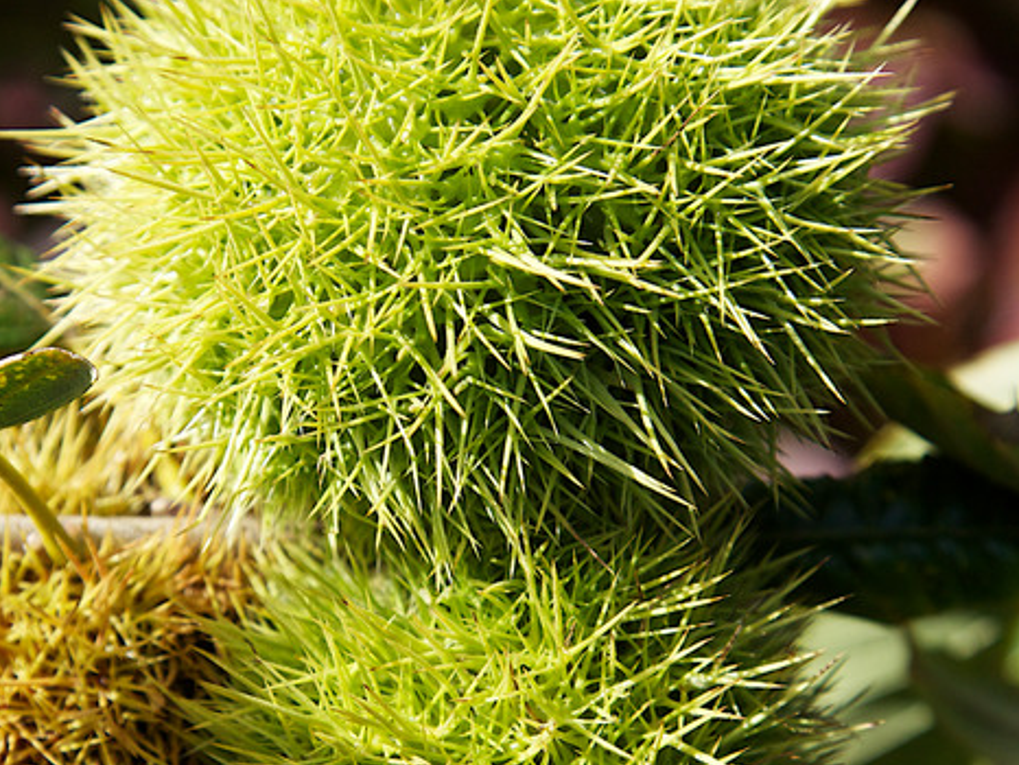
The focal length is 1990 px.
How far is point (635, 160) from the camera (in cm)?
15.2
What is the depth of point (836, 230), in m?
0.153
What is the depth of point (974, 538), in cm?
19.2
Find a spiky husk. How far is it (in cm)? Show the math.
Pixel: (479, 173)
Endpoints: (60, 193), (899, 140)
Size in the image = √((899 - 60)² + (193 - 140)²) = 841 px
Real size ≈ 6.5 cm
Distance = focal length × real size / size in the image = 1990 × 6.5 / 841 = 15.4 cm
